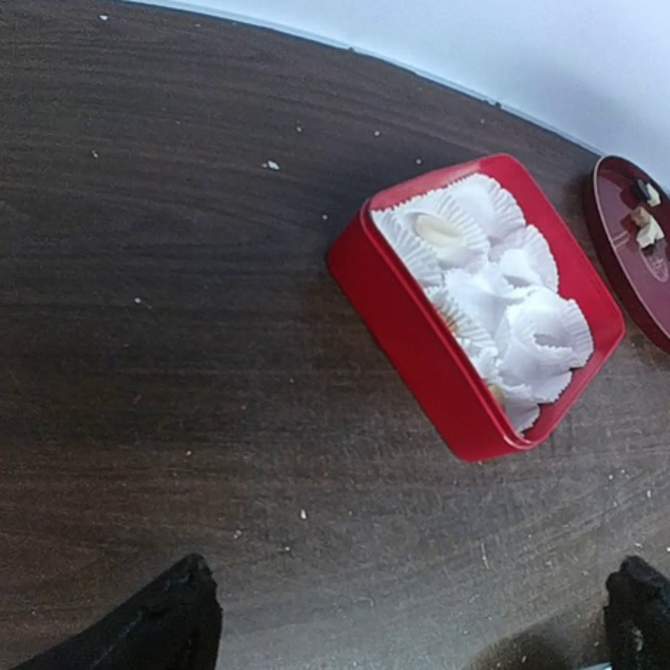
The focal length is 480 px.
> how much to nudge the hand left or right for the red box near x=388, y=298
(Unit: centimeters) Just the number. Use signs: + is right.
-1.5
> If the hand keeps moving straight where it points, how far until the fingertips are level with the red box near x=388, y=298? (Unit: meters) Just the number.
0.211
